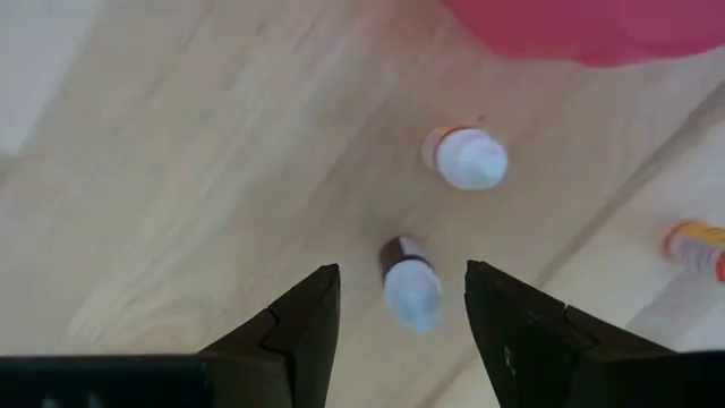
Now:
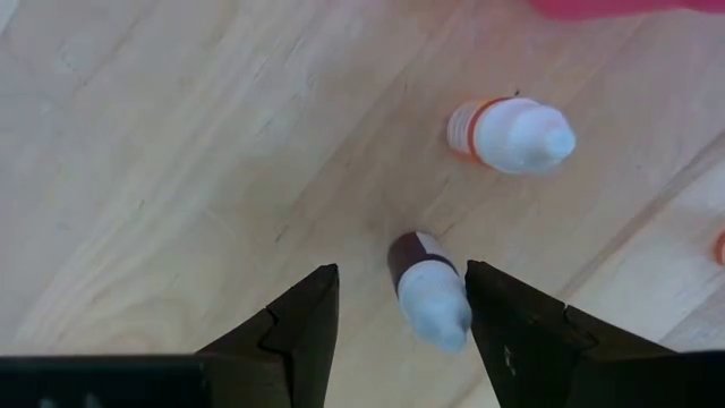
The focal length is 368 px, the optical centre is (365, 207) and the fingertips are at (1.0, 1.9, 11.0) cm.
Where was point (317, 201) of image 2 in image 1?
[316, 212]
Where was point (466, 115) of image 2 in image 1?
[433, 140]
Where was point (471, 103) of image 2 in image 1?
[440, 129]
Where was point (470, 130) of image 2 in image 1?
[434, 154]
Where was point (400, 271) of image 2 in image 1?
[385, 270]
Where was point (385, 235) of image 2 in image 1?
[375, 239]
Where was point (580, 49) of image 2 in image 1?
[532, 82]
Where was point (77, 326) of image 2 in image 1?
[115, 326]
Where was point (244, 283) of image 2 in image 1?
[255, 284]
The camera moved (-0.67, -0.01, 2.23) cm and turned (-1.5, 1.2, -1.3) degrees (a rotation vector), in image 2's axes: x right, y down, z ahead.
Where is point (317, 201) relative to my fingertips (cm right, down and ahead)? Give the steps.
Same point in image 1: (316, 212)
Lens distortion: small
With the camera's turn undone = (316, 212) rotated by (1.5, -1.2, 1.3) degrees = (308, 201)
Parallax in x = 308 − 317 = -9 px, too small to triangulate
Depth ≈ 12.5 cm
Right of the camera = (x − centre x) × depth ÷ focal length = (317 − 365) × 12.5 ÷ 368 = -1.6 cm
Down from the camera = (y − centre y) × depth ÷ focal length = (201 − 207) × 12.5 ÷ 368 = -0.2 cm
From the fingertips = (right, down, depth) − fingertips = (-1.6, -0.2, 12.5) − (1.0, 1.9, 11.0) = (-2.6, -2.1, 1.5) cm
Is that point where the fingertips would close? no
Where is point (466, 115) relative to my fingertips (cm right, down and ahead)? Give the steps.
Same point in image 1: (433, 140)
Lens distortion: small
With the camera's turn undone = (433, 140) rotated by (1.5, -1.2, 1.3) degrees = (427, 132)
Parallax in x = 427 − 466 = -39 px
Pixels from centre = 427 − 365 = 62 px
Depth = (focal length × move right − pixels from centre × move ahead) ÷ parallax = (368 × (-0.67) − 62 × 2.23) ÷ (-39) = (-246.56 − 138.26) ÷ (-39) = -384.82 ÷ (-39) = 9.9 cm
Right of the camera = (x − centre x) × depth ÷ focal length = (466 − 365) × 9.9 ÷ 368 = 2.7 cm
Down from the camera = (y − centre y) × depth ÷ focal length = (115 − 207) × 9.9 ÷ 368 = -2.5 cm
From the fingertips = (right, down, depth) − fingertips = (2.7, -2.5, 9.9) − (1.0, 1.9, 11.0) = (1.7, -4.4, -1.1) cm
Is that point where the fingertips would close? no
